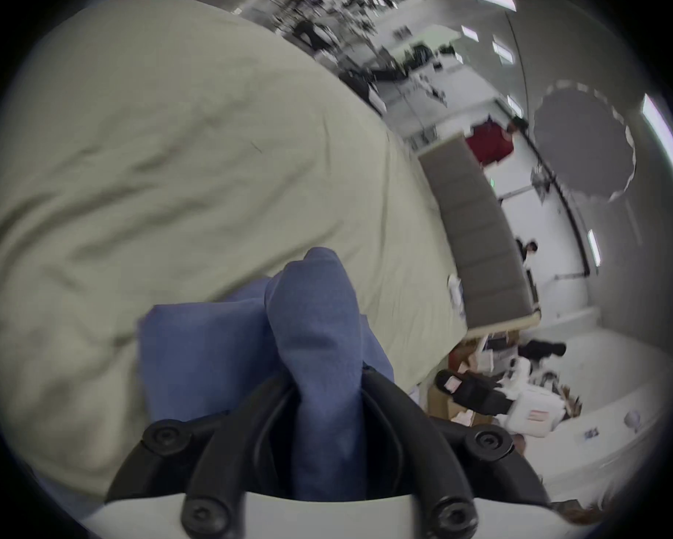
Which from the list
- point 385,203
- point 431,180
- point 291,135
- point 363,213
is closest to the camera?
point 291,135

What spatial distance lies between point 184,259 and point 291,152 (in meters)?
0.230

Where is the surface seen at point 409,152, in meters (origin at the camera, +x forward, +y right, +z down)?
(1.069, 0.438, -0.695)

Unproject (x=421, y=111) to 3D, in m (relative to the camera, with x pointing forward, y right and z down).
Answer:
(2.233, 1.221, -2.220)

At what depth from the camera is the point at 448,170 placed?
1.030 meters

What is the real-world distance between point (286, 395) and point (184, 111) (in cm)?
30.7

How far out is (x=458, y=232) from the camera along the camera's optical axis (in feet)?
3.184

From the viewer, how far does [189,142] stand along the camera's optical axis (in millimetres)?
162

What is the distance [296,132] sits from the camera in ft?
1.021

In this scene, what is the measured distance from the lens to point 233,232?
186 millimetres

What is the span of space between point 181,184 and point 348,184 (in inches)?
11.74

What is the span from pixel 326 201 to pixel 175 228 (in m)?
0.224

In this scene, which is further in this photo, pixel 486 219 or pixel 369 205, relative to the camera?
pixel 486 219

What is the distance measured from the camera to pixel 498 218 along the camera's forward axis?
82.4 centimetres

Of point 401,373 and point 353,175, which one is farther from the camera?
point 353,175

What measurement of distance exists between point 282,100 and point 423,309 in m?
0.567

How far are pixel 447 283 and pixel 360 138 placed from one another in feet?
1.991

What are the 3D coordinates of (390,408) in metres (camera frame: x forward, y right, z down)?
(0.061, 0.019, 0.048)

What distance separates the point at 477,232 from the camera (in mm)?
900

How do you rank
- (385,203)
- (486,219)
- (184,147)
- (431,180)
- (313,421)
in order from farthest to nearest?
(431,180)
(486,219)
(385,203)
(184,147)
(313,421)

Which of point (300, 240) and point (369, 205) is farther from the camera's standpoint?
point (369, 205)

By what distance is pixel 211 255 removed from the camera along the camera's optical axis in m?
0.164

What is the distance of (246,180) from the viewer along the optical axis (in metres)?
0.212
